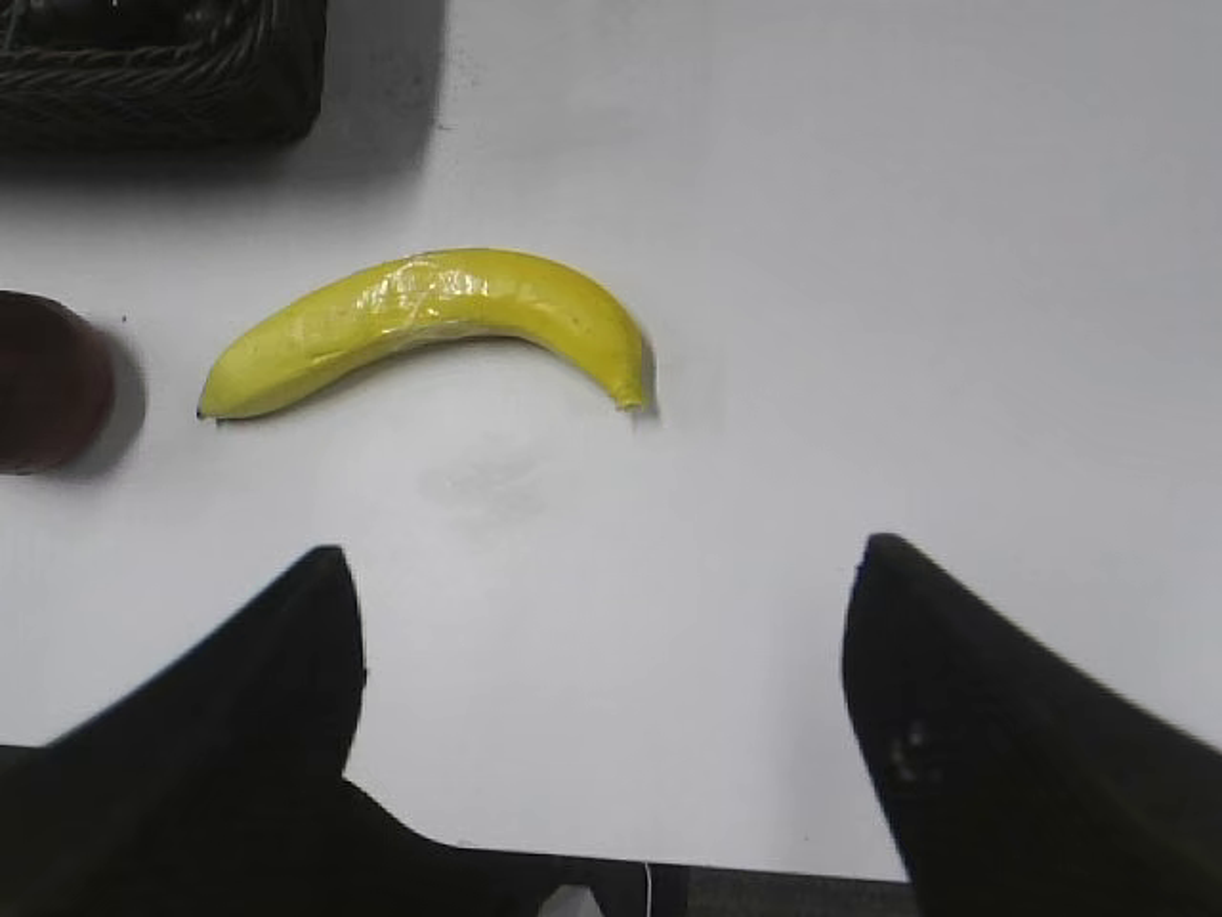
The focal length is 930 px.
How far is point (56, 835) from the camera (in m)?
0.064
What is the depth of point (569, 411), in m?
0.384
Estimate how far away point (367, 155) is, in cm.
41.6
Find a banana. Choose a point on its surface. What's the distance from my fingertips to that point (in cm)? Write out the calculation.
Where the fingertips would meet: pixel (606, 620), depth ≈ 12.1 cm
Banana: pixel (430, 297), depth ≈ 36.7 cm
Forward = object depth - fingertip depth = 36.7 - 12.1 = 24.6 cm
Right of the fingertips ≈ -7.1 cm
Down from the fingertips ≈ -7.5 cm
Straight-line distance = √(forward² + right² + down²) = √(24.6² + (-7.1)² + (-7.5)²) = 26.7 cm
